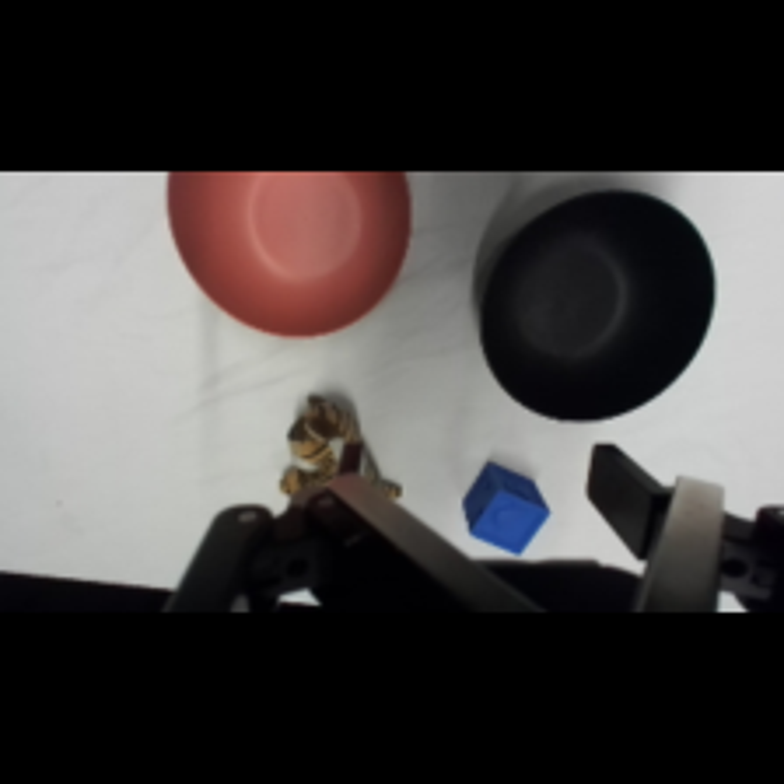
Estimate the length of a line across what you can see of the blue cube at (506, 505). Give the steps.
Real size: about 7.2 cm
Opposite edges: (489, 541), (522, 475)
Size in the image = sqrt((522 - 489)^2 + (541 - 475)^2) = 74 px
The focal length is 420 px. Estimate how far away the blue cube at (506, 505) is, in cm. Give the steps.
Distance = focal length * real size / size in the image = 420 * 7.2 / 74 = 40.9 cm
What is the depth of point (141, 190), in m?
0.350
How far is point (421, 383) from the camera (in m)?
0.404
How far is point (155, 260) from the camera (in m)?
0.369
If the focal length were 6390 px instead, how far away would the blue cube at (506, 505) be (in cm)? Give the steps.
Distance = focal length * real size / size in the image = 6390 * 7.2 / 74 = 621.7 cm
